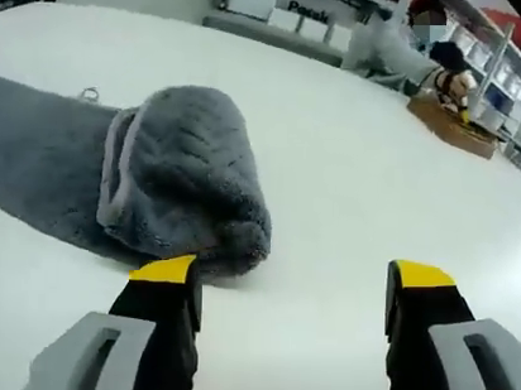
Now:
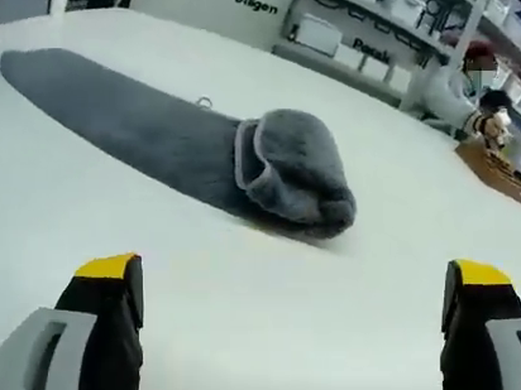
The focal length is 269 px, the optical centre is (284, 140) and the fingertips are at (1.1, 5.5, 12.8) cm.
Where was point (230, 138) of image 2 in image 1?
[102, 140]
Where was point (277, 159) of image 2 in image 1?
[151, 164]
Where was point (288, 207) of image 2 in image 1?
[161, 241]
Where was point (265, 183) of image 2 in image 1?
[122, 210]
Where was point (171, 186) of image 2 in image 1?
[26, 221]
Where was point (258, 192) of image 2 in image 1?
[116, 224]
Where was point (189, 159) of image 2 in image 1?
[49, 179]
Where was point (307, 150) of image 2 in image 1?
[194, 144]
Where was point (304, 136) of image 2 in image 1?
[191, 123]
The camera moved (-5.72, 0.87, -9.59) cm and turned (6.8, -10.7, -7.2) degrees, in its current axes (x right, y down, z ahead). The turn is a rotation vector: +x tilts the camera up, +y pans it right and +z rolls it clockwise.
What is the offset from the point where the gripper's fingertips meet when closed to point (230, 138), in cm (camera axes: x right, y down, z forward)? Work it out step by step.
Same point in image 1: (102, 140)
Lens distortion: too large to triangulate
Estimated depth ~ 34.4 cm
Right of the camera = (x - centre x) * depth / focal length = (230 - 284) * 34.4 / 269 = -6.9 cm
Down from the camera = (y - centre y) * depth / focal length = (138 - 140) * 34.4 / 269 = -0.3 cm
From the fingertips = (right, down, depth) - fingertips = (-6.9, -0.3, 34.4) - (1.1, 5.5, 12.8) = (-8.0, -5.8, 21.6) cm
Between the fingers? no
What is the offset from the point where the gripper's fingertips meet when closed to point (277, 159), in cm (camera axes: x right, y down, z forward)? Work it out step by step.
Same point in image 1: (151, 164)
Lens distortion: too large to triangulate
Estimated depth ~ 28.6 cm
Right of the camera = (x - centre x) * depth / focal length = (277 - 284) * 28.6 / 269 = -0.7 cm
Down from the camera = (y - centre y) * depth / focal length = (159 - 140) * 28.6 / 269 = 2.0 cm
From the fingertips = (right, down, depth) - fingertips = (-0.7, 2.0, 28.6) - (1.1, 5.5, 12.8) = (-1.8, -3.5, 15.8) cm
Between the fingers? no
